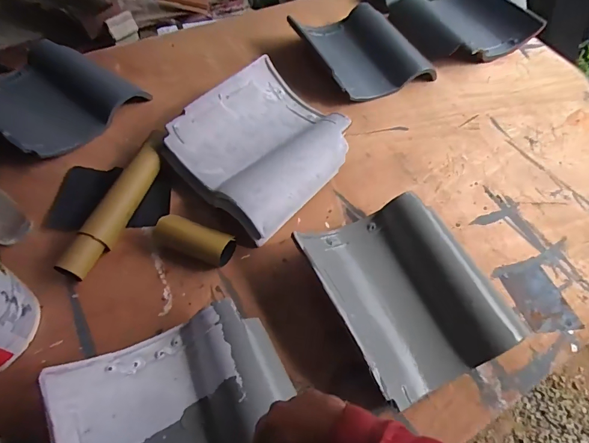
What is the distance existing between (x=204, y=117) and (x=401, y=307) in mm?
553

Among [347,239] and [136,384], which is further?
[347,239]

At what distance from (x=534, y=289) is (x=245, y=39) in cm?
100.8

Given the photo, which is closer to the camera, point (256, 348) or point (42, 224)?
point (256, 348)

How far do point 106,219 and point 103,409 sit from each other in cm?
32.4

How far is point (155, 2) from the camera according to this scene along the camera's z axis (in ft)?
4.730

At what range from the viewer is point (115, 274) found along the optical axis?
0.654 m

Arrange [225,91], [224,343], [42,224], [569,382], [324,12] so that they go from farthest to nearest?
[569,382] → [324,12] → [225,91] → [42,224] → [224,343]

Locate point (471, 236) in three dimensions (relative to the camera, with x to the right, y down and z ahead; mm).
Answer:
(369, 31, 765)

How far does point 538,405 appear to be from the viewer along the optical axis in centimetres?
130.3

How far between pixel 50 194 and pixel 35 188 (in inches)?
1.43

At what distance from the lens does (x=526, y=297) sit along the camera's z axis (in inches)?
27.15

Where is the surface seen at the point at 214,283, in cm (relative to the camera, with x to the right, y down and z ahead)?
(-14.6, 11.3, 66.7)

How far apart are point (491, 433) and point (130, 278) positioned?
129.9cm

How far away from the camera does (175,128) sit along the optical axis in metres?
0.758

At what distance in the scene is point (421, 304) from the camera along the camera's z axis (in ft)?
2.129

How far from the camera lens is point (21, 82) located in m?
0.882

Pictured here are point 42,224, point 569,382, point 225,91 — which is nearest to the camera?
point 42,224

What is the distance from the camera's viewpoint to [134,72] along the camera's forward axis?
0.950m

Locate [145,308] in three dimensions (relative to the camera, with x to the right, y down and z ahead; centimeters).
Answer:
(-25.5, 14.9, 63.0)

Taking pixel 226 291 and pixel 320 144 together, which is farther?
pixel 320 144

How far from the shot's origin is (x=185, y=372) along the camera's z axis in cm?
56.9

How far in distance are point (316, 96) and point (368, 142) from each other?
18.2cm
